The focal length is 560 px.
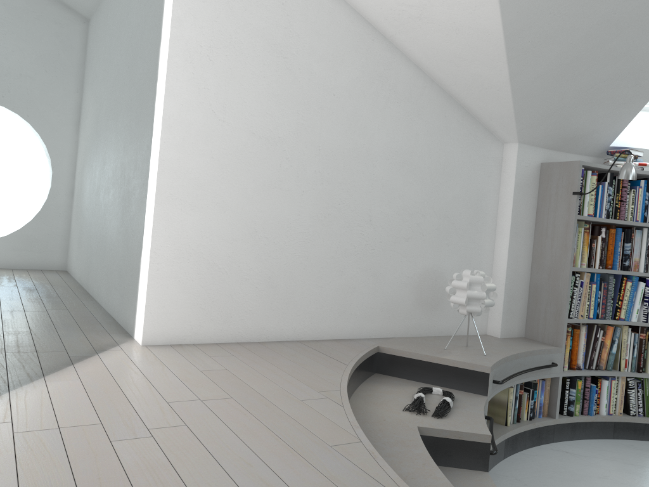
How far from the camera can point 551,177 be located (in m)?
4.27

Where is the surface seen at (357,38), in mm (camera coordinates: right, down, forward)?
(209, -1204, 3593)

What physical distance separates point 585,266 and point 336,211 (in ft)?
6.53

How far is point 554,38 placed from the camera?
3283 millimetres

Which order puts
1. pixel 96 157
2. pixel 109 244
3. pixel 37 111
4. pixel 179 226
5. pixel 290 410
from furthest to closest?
1. pixel 37 111
2. pixel 96 157
3. pixel 109 244
4. pixel 179 226
5. pixel 290 410

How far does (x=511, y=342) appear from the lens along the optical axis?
4084 mm

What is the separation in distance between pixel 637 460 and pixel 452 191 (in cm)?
226

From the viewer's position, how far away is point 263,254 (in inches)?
131

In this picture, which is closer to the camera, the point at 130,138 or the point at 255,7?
the point at 255,7

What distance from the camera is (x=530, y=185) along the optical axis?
432 cm

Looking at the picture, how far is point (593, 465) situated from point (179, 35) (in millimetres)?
3719

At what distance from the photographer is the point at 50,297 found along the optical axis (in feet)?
13.7

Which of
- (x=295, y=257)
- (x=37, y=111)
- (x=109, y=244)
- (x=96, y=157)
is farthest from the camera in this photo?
(x=37, y=111)

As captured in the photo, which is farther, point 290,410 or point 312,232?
point 312,232

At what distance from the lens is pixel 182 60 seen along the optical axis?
303 cm

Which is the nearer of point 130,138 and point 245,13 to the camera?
point 245,13

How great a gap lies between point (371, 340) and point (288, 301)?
2.14 feet

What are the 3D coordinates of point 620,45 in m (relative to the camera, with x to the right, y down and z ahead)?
(1.83, -1.12, 3.46)

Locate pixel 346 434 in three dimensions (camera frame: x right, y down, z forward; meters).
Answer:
(0.08, 0.74, 2.00)

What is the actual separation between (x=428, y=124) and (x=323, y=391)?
2170 mm

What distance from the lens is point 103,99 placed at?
15.3ft

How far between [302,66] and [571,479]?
303 cm

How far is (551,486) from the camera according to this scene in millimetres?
3344
